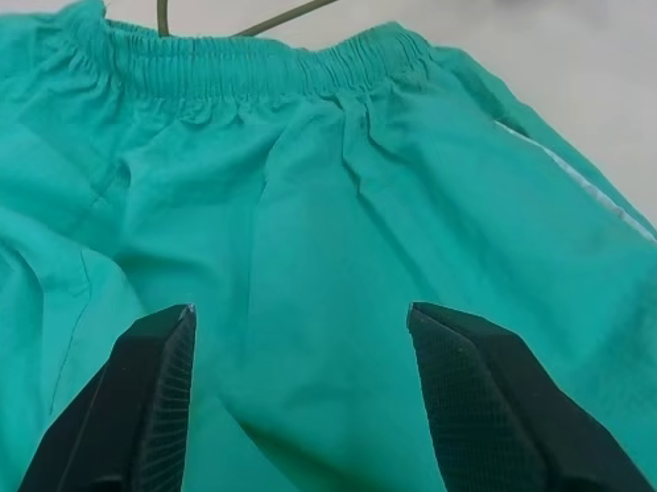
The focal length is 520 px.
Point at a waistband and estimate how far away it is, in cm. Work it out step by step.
Pixel: (151, 66)
Edges: (74, 41), (408, 73)
Size in pixels = √((408 − 74)² + (73 − 41)²) = 336 px
Actual size ≈ 14.8 cm
Distance = focal length × actual size ÷ size in pixels = 520 × 14.8 ÷ 336 = 22.9 cm
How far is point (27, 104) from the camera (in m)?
0.214
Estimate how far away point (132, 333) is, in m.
0.083
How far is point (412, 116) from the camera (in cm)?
21.7
